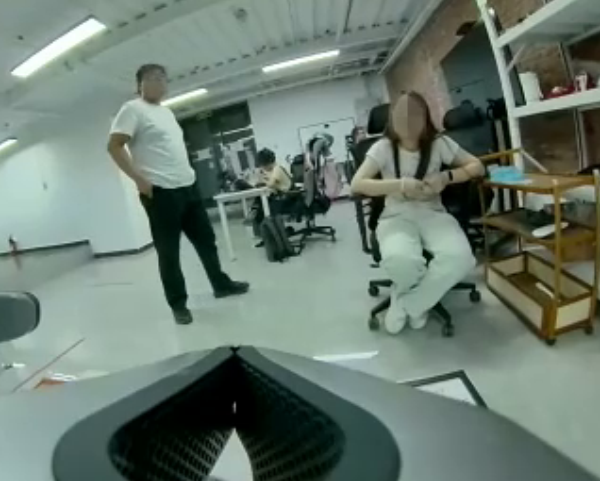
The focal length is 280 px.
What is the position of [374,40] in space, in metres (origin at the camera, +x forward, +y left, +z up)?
(3.700, -1.210, 2.892)

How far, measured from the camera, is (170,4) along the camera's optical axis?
6.722ft

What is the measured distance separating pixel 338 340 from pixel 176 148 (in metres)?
1.439

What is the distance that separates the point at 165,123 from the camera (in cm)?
151.3

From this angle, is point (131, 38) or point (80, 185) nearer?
point (131, 38)

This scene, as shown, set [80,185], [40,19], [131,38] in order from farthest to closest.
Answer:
[80,185]
[131,38]
[40,19]

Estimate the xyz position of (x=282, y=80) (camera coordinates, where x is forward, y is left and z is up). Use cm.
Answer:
(431.9, 22.2, 263.6)

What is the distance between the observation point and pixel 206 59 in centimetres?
357.4

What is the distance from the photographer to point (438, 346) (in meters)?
1.265

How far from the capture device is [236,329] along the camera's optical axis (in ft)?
5.526

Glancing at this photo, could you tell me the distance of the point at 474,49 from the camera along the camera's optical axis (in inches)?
71.93

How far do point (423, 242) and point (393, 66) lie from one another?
4.327m

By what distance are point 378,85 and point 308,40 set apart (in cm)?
141.8

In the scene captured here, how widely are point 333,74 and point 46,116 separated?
4.837 meters

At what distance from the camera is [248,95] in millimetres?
4393

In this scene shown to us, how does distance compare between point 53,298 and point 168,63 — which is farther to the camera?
point 168,63

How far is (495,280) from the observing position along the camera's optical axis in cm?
152.3

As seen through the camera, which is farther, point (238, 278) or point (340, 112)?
point (340, 112)

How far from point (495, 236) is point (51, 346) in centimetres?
341.9

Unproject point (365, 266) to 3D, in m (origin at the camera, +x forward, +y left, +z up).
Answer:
(2.313, -0.518, -0.211)

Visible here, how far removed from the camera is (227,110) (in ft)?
14.690

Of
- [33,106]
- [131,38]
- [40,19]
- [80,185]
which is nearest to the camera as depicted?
[40,19]

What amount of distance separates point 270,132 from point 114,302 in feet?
11.684
